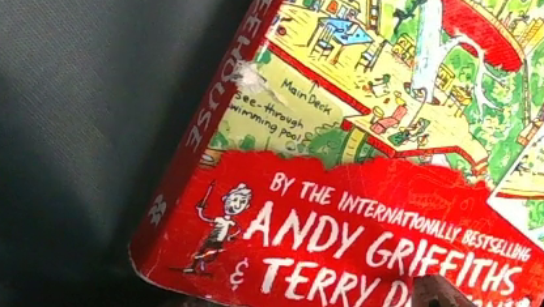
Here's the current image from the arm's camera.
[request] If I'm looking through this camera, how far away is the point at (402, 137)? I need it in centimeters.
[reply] Somewhere near 13.5 centimeters.
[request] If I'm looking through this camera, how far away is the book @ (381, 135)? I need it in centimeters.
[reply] Somewhere near 13.2 centimeters.
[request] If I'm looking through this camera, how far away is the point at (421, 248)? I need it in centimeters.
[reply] Somewhere near 14.9 centimeters.
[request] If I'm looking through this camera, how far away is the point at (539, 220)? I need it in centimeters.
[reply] Somewhere near 16.4 centimeters.
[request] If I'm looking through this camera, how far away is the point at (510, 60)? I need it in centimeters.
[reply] Somewhere near 13.8 centimeters.
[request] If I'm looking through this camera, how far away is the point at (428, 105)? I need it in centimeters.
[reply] Somewhere near 13.4 centimeters.
